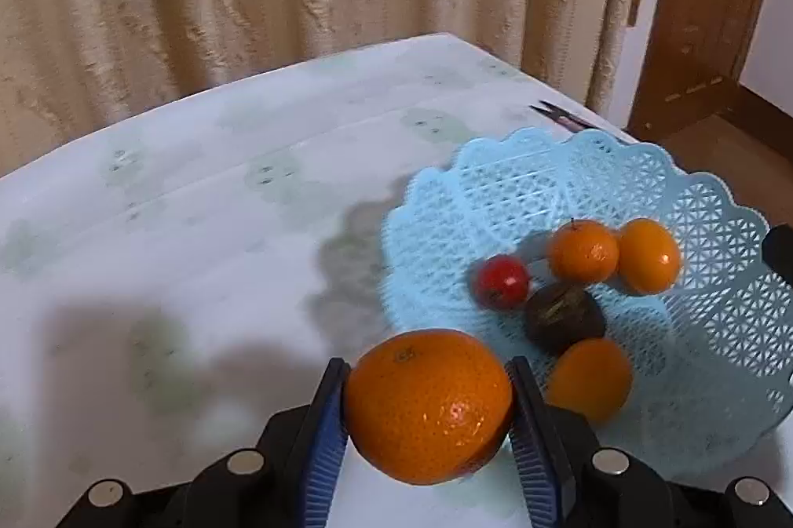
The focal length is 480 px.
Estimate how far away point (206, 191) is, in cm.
32.5
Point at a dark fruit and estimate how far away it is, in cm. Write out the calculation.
Location: (560, 315)
Opposite edges: (524, 332), (596, 302)
Apparent span = sqrt((596 - 524)**2 + (332 - 302)**2) = 78 px
Physical span ~ 3.8 cm
Distance = focal length * physical span / apparent span = 480 * 3.8 / 78 = 23.4 cm
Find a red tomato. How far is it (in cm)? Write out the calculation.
Location: (500, 279)
Opposite edges: (474, 282), (529, 282)
Apparent span = 529 - 474 = 55 px
Physical span ~ 2.8 cm
Distance = focal length * physical span / apparent span = 480 * 2.8 / 55 = 24.4 cm
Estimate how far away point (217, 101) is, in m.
0.396
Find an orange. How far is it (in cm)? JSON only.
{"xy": [425, 396], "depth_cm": 9.4}
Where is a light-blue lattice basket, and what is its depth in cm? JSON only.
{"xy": [718, 347], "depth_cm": 22.0}
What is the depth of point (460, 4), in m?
0.745
